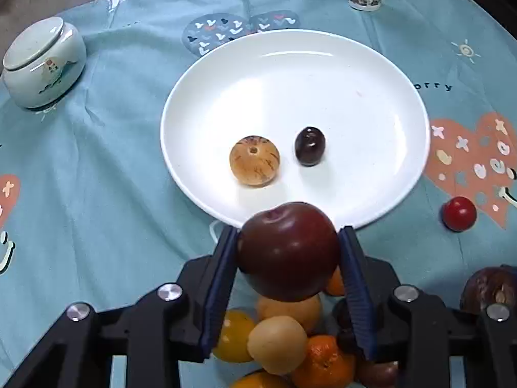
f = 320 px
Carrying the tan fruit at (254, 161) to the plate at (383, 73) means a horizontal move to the right in the frame.
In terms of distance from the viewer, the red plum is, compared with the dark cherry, closer.
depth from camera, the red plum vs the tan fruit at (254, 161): closer
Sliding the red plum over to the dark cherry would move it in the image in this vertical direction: up.
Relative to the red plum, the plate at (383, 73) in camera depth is farther.
